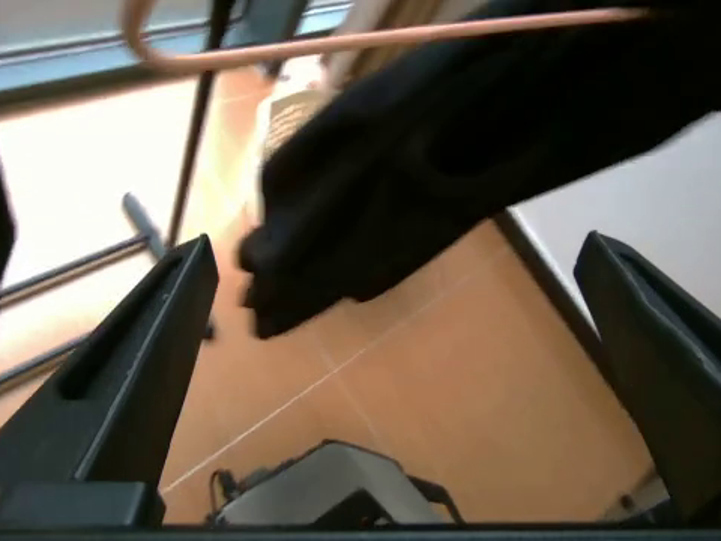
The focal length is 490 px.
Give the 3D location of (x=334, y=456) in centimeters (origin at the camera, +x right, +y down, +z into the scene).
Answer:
(-4.9, 34.9, 91.8)

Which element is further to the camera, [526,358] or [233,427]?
[526,358]

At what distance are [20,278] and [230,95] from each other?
2.558ft

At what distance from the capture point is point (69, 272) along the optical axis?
1083 mm

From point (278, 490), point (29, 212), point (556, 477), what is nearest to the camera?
point (278, 490)

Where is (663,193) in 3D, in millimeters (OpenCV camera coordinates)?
(828, -212, 1320)

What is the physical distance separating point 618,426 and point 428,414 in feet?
2.334

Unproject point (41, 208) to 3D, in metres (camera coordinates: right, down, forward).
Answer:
(-0.731, -0.143, 1.118)

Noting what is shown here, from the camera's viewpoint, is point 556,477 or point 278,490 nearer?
point 278,490

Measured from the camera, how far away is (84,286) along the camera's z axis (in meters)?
1.086

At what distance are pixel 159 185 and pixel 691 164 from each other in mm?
1372

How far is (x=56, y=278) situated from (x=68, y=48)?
59.7 cm

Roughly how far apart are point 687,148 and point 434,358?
86.5cm

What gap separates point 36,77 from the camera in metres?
1.159

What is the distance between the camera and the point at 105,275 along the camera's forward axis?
1113 mm

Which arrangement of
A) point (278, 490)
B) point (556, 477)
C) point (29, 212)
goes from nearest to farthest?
point (278, 490) → point (29, 212) → point (556, 477)

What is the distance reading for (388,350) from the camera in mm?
1366

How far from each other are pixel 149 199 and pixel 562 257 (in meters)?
1.276

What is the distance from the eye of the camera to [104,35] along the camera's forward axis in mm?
1265

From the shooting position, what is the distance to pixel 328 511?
864 mm

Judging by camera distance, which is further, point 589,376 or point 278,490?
point 589,376

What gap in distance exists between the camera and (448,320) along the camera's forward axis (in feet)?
4.900

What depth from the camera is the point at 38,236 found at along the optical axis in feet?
3.582
